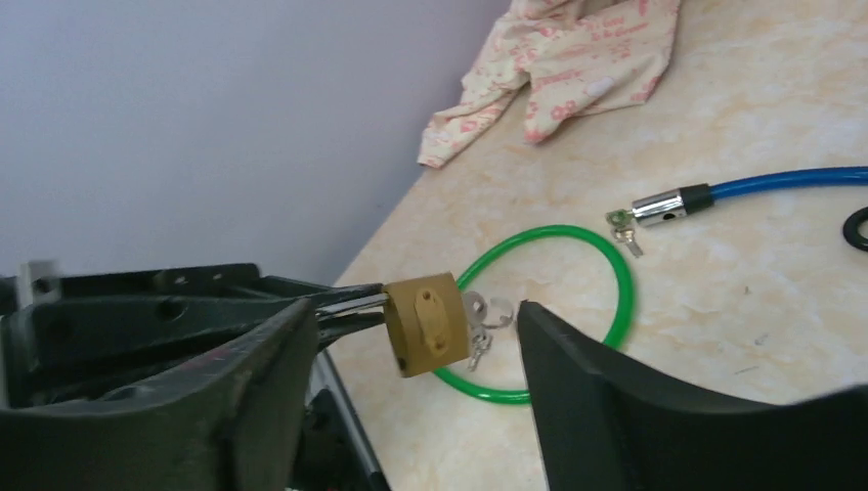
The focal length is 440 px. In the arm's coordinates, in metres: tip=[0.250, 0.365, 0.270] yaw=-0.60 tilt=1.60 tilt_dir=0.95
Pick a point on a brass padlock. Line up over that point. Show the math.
Brass padlock: at (426, 319)
Spot straight below the gripper: (664, 478)
Error right in the picture ≈ -0.015 m
Error up in the picture ≈ 0.014 m
Picture right, in the arm's axes = (cos(yaw), sin(yaw)) = (cos(-0.60), sin(-0.60)) = (0.825, -0.565)
Picture up, in the arm's axes = (-sin(yaw), cos(yaw)) = (0.565, 0.825)
Move = error right · picture right + error up · picture up = -0.015 · (0.825, -0.565) + 0.014 · (0.565, 0.825) = (-0.004, 0.020) m
New position = tip + move = (0.250, 0.365) + (-0.004, 0.020) = (0.246, 0.385) m
Distance to move = √((-0.004)² + 0.020²) = 0.02040 m
Already lined up (within 0.02 m)? 0.02040 ≥ 0.02, so no
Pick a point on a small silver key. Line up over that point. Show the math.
Small silver key: at (622, 234)
Spot straight below the gripper: (664, 478)
Error right in the picture ≈ 0.035 m, after correcting for the viewing angle (in raw pixels, the point is left of the landing spot)
Error up in the picture ≈ 0.201 m
Picture right, in the arm's axes = (cos(yaw), sin(yaw)) = (cos(-0.60), sin(-0.60)) = (0.825, -0.565)
Picture up, in the arm's axes = (-sin(yaw), cos(yaw)) = (0.565, 0.825)
Move = error right · picture right + error up · picture up = 0.035 · (0.825, -0.565) + 0.201 · (0.565, 0.825) = (0.142, 0.146) m
New position = tip + move = (0.250, 0.365) + (0.142, 0.146) = (0.392, 0.511) m
Distance to move = √(0.142² + 0.146²) = 0.204 m
Already lined up (within 0.02 m)? 0.204 ≥ 0.02, so no
